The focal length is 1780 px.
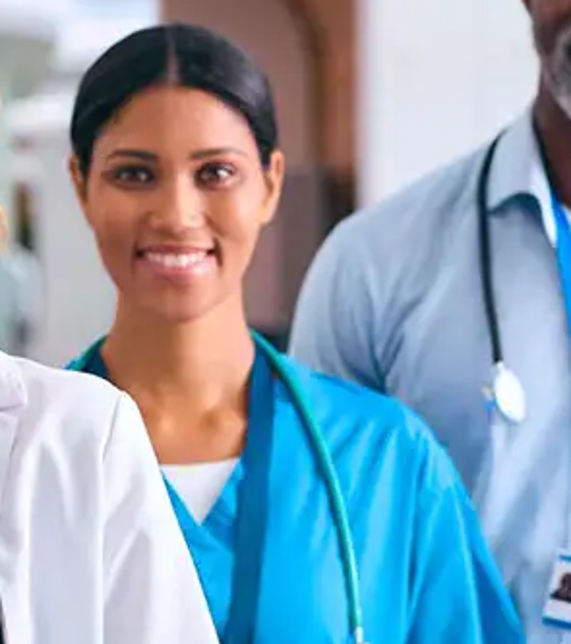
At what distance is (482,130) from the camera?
4731 mm

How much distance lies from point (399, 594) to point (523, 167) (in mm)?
598

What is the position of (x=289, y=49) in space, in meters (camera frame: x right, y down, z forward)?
(0.01, -0.68, 4.51)

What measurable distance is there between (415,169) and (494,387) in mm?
3568

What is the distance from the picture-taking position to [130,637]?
1.25 m

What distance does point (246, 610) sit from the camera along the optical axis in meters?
1.77

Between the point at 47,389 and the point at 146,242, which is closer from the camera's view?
the point at 47,389

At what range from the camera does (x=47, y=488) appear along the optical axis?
1.28 m

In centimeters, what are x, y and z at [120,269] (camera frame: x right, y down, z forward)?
(-18, -6, 193)

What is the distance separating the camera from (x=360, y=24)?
212 inches

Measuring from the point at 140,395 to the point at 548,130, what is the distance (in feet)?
2.15

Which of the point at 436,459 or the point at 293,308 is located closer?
the point at 436,459

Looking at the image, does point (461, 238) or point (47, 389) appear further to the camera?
point (461, 238)

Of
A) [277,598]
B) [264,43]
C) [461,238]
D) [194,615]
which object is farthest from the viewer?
[264,43]

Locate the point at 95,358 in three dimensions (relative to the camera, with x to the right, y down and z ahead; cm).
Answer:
(-21, 4, 198)

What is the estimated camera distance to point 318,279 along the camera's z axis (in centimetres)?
228

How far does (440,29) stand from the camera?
214 inches

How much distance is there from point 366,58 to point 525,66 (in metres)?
1.56

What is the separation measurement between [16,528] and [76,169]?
793mm

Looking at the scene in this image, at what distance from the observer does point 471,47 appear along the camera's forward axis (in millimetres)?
5380

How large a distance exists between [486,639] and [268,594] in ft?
1.13

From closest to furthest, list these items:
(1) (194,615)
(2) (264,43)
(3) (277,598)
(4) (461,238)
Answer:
(1) (194,615) → (3) (277,598) → (4) (461,238) → (2) (264,43)

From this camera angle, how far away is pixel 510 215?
220 centimetres
